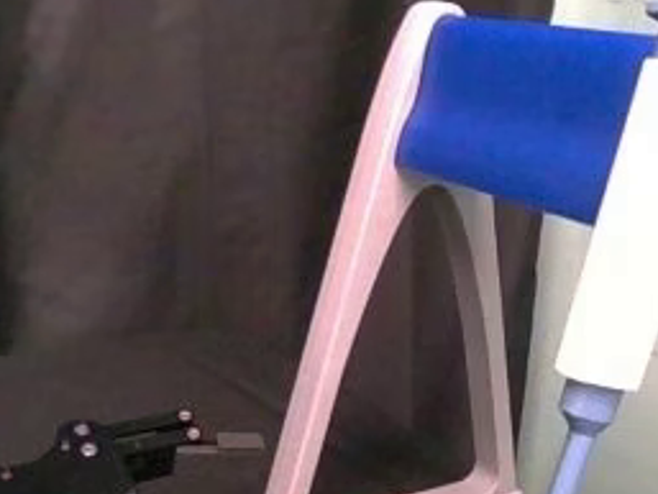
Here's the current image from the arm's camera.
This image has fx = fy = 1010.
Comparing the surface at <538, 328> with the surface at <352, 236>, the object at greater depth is the surface at <538, 328>.
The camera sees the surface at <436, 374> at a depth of 920mm.
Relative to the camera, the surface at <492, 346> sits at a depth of 529mm.
